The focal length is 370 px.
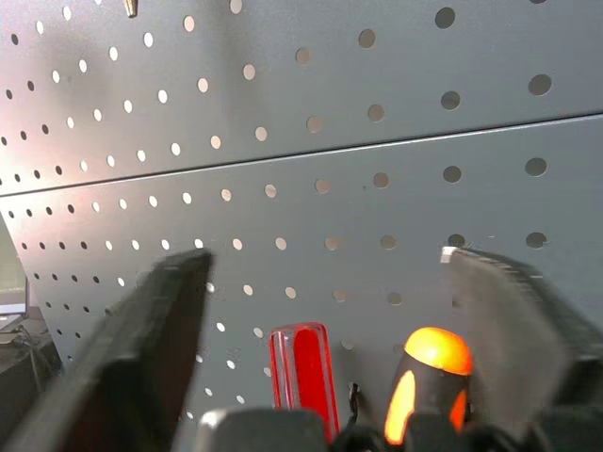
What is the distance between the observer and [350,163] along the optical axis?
0.561ft

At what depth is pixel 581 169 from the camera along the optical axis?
13.6cm

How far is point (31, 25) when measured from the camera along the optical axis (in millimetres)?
226

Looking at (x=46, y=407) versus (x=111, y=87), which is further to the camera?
(x=111, y=87)

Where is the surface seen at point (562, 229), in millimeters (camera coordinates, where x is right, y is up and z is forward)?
(102, -1, 144)

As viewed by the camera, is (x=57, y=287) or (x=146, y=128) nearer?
(x=146, y=128)

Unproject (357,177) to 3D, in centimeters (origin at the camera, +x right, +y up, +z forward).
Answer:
(2.6, 2.3, 17.1)

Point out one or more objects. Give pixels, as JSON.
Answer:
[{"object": "red handle", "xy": [299, 372]}]

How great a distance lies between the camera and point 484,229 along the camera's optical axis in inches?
6.11

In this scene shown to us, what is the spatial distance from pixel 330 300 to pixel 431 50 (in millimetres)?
124

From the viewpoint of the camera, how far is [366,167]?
0.552ft

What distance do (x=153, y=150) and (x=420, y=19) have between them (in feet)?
0.505

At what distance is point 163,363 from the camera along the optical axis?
6.7cm

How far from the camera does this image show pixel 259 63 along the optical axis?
17.4 centimetres

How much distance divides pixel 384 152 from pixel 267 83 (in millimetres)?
65

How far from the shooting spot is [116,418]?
0.202ft

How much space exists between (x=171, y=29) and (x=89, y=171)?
0.112 meters

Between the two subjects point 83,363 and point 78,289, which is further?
point 78,289
